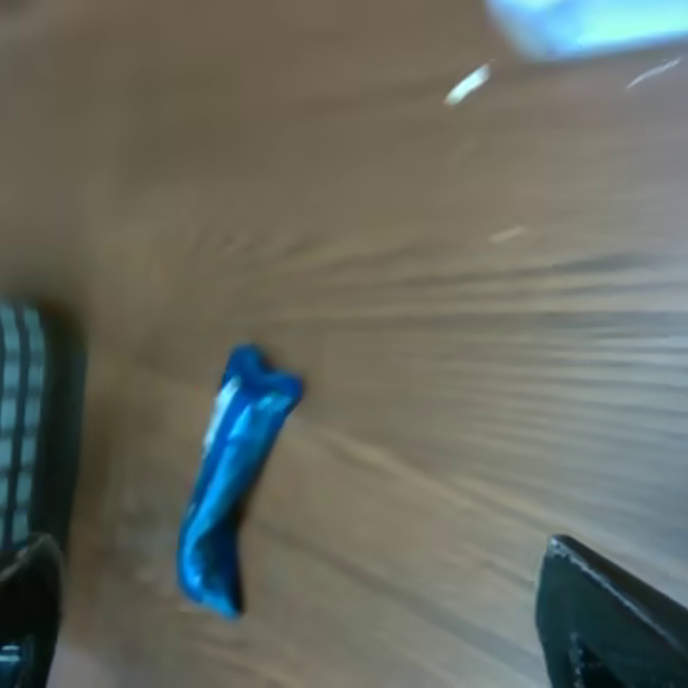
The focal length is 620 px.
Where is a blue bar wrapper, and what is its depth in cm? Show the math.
Pixel: (260, 392)
Edge pixels: (200, 603), (266, 367)
Size in pixels = √((266 - 200)² + (603 - 367)²) = 245 px
Physical size ≈ 16.7 cm
Depth = focal length · physical size / size in pixels = 620 · 16.7 / 245 = 42.3 cm
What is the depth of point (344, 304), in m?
0.378
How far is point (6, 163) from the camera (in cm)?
73.2
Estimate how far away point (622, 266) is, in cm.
27.2
